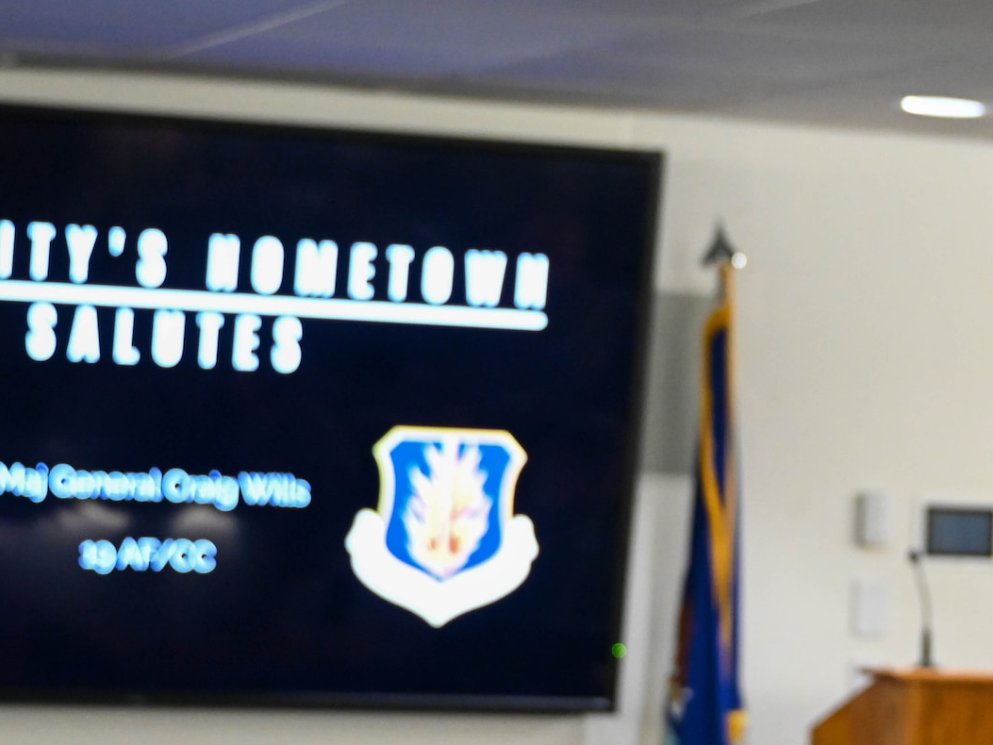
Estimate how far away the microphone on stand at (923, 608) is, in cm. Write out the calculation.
Endpoints: (917, 549), (928, 668)
True size ~ 33.2 cm
Size in the image = sqrt((928 - 917)**2 + (668 - 549)**2) = 120 px
Focal length ~ 2200 px
Distance = focal length * true size / size in the image = 2200 * 33.2 / 120 = 608.7 cm
